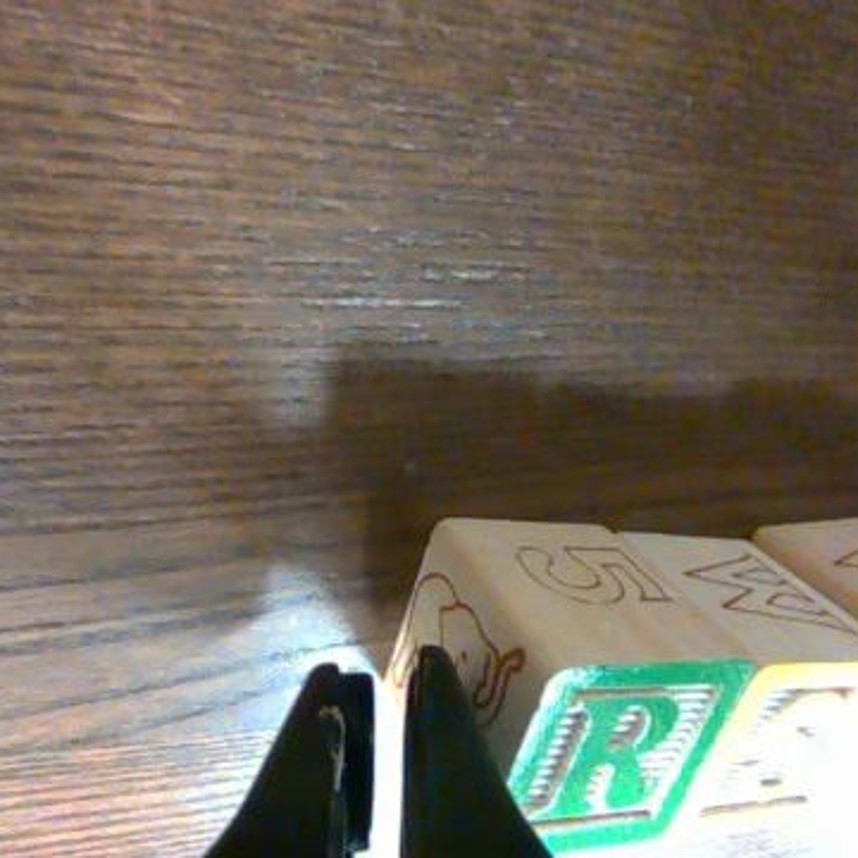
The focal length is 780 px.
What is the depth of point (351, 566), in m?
0.106
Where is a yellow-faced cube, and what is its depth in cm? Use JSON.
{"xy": [830, 687], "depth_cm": 9.9}
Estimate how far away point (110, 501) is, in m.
0.091
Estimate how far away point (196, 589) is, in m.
0.099
